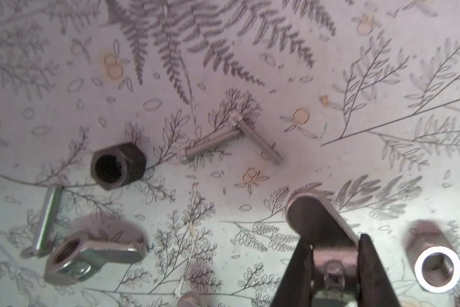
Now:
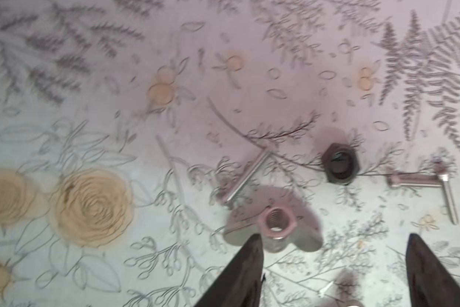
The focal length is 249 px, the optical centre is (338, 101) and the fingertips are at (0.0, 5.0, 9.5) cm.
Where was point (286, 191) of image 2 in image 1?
[96, 215]
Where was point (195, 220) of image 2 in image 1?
[35, 276]
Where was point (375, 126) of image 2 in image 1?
[147, 107]
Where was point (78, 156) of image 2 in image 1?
out of view
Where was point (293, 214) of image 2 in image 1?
[87, 238]
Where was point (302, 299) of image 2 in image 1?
[162, 306]
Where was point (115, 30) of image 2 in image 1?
out of view
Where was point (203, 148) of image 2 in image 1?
[8, 212]
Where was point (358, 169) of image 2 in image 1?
[144, 162]
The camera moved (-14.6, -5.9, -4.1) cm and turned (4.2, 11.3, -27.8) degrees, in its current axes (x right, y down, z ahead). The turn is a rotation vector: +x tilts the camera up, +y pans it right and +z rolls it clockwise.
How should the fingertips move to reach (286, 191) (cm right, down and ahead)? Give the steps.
Same point in image 1: (96, 215)
Lens distortion: small
With the camera's turn undone = (96, 215) rotated by (-4.2, -11.3, 27.8) degrees = (-74, 91)
Parallax in x = -74 - 286 = -360 px
Pixels from centre = -74 - 338 = -412 px
Depth = (focal length × move right - pixels from centre × move ahead) / parallax = (249 × (-14.6) - (-412) × (-4.1)) / (-360) = (-3635.4 - 1689.2) / (-360) = -5324.6 / (-360) = 14.8 cm
Right of the camera ≈ -3.1 cm
Down from the camera ≈ 5.0 cm
From the fingertips = (right, down, depth) - fingertips = (-3.1, 5.0, 14.8) - (0.0, 5.0, 9.5) = (-3.1, 0.0, 5.3) cm
Between the fingers? no
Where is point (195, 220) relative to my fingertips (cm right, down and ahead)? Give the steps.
Same point in image 1: (35, 276)
Lens distortion: small
With the camera's turn undone = (35, 276) rotated by (-4.2, -11.3, 27.8) degrees = (-233, 127)
Parallax in x = -233 - 195 = -428 px
Pixels from centre = -233 - 338 = -571 px
Depth = (focal length × move right - pixels from centre × move ahead) / parallax = (249 × (-14.6) - (-571) × (-4.1)) / (-428) = (-3635.4 - 2341.1) / (-428) = -5976.5 / (-428) = 14.0 cm
Right of the camera ≈ -8.0 cm
Down from the camera ≈ 6.2 cm
From the fingertips = (right, down, depth) - fingertips = (-8.0, 6.2, 14.0) - (0.0, 5.0, 9.5) = (-8.0, 1.2, 4.5) cm
Between the fingers? no
